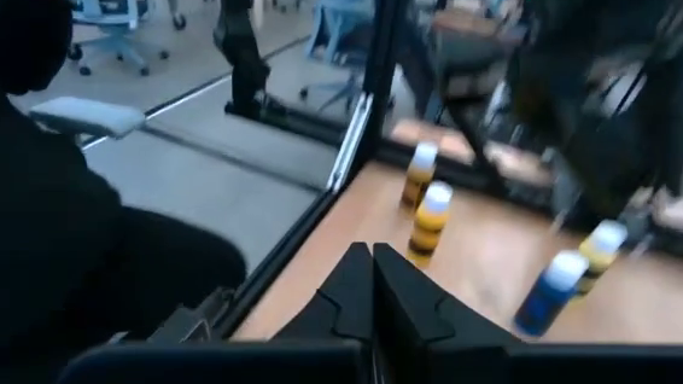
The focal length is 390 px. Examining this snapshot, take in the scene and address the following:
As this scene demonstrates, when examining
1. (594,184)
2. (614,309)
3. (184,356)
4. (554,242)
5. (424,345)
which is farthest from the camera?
(554,242)

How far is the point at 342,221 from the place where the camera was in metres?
0.531

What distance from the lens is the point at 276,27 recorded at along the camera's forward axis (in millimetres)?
3945

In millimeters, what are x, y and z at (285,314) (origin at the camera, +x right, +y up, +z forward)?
(-58, -126, 402)

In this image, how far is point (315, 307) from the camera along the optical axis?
0.068 meters

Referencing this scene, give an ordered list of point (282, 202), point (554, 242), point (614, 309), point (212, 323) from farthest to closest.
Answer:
point (282, 202), point (554, 242), point (614, 309), point (212, 323)

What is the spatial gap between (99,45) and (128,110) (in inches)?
103.04

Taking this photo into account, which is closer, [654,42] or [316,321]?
[316,321]

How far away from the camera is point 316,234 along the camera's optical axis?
504 mm

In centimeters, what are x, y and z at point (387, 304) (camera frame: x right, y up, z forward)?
(0.9, -2.3, 8.0)

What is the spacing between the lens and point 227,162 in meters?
2.065

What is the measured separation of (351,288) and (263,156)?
212.9cm

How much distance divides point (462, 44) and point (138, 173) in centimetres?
198.4

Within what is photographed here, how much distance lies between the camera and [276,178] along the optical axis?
200.4 centimetres

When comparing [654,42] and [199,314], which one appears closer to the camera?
[654,42]

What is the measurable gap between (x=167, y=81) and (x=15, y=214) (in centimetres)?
260.1

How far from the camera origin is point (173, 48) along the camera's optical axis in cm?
331.9

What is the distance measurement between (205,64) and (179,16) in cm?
84.5

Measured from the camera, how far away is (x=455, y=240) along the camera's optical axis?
1.722 feet

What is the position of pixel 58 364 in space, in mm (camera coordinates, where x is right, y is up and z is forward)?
(-357, -217, 484)

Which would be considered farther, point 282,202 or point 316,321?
point 282,202

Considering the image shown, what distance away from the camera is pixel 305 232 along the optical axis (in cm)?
50.2

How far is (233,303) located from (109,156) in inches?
76.06
